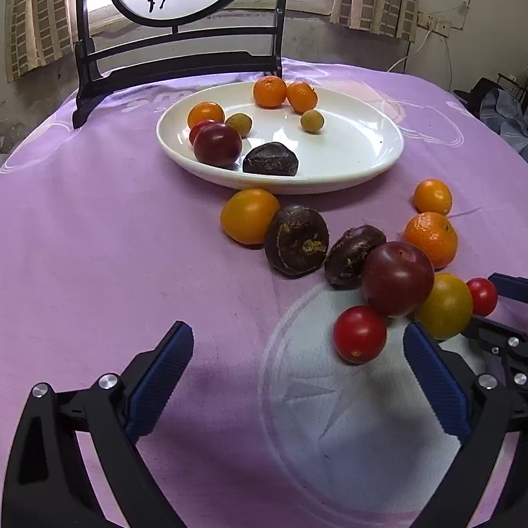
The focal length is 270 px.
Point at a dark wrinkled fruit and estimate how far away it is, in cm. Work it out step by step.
Position in the image: (297, 235)
Edge pixels: (287, 276), (306, 207)
Size in pixels = √((306 - 287)² + (276 - 207)²) = 72 px
Real size ≈ 4.3 cm
Depth = focal length × real size / size in pixels = 270 × 4.3 / 72 = 16.1 cm
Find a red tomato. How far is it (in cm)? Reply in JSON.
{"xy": [359, 327], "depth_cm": 12.8}
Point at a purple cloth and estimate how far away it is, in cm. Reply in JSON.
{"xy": [92, 243], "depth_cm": 16.8}
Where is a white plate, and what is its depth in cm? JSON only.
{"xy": [359, 142], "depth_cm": 28.5}
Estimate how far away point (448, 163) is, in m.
0.298
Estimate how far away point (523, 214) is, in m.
0.255
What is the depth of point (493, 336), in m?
0.128
